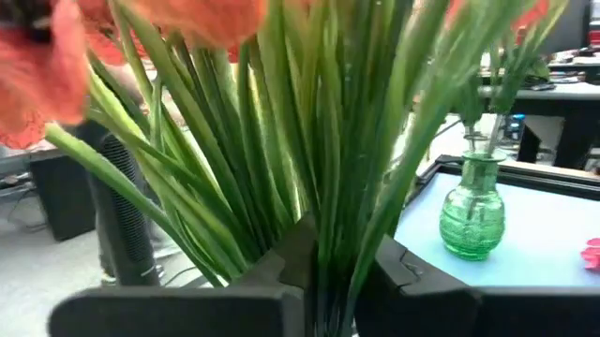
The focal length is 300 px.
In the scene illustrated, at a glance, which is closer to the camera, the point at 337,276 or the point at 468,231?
the point at 337,276

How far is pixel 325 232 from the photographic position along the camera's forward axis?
0.264 ft

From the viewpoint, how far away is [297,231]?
3.42 inches

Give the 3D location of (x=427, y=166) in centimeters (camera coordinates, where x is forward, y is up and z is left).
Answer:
(66.7, 1.2, -27.4)

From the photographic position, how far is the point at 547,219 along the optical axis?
46.3 cm

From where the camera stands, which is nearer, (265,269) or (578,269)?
(265,269)

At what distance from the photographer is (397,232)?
0.45 meters

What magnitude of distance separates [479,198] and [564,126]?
2.237 feet

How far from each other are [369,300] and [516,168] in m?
0.72

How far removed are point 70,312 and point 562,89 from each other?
1138 mm

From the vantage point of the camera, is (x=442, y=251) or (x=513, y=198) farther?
(x=513, y=198)

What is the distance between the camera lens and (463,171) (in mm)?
369

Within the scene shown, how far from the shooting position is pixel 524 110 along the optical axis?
2.725ft

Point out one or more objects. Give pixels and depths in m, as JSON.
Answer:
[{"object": "green vase", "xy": [473, 211], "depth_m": 0.361}]

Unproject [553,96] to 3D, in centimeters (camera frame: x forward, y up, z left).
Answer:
(79.5, 19.8, -66.5)

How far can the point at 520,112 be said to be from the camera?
837 millimetres

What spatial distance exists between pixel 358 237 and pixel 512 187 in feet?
2.04

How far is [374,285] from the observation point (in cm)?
7.2
